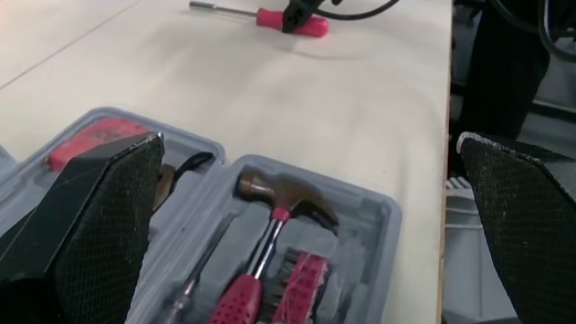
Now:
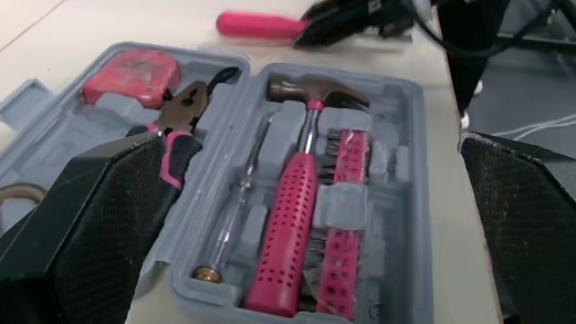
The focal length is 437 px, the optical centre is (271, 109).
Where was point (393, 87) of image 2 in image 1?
[371, 203]
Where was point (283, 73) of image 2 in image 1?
[258, 168]
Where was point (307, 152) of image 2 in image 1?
[256, 274]
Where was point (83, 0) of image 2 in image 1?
[89, 46]
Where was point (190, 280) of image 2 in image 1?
out of view
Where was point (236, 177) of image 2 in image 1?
[172, 294]
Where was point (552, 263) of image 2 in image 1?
on the gripper
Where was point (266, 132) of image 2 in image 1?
[219, 241]
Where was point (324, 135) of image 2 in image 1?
[281, 254]
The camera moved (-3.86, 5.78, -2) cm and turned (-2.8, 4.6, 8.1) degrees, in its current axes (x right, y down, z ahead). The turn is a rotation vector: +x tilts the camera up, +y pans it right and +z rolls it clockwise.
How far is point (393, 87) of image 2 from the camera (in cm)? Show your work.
In image 1: (371, 203)
Lens distortion: small
With the camera's turn undone = (371, 203) rotated by (2.8, -4.6, -8.1) degrees = (344, 167)
Shift in y = 167 − 87 = 80 px
Pixels from centre = 167 − 109 = 58 px
Depth = (focal length × move down − pixels from centre × move ahead) / shift = (437 × 5.78 − 58 × (-2)) / 80 = (2525.86 − (-116)) / 80 = 2641.86 / 80 = 33.0 cm
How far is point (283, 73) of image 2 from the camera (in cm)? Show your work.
In image 1: (258, 168)
Lens distortion: small
With the camera's turn undone = (258, 168) rotated by (2.8, -4.6, -8.1) degrees = (230, 150)
Shift in y = 150 − 73 = 77 px
Pixels from centre = 150 − 109 = 41 px
Depth = (focal length × move down − pixels from centre × move ahead) / shift = (437 × 5.78 − 41 × (-2)) / 77 = (2525.86 − (-82)) / 77 = 2607.86 / 77 = 33.9 cm
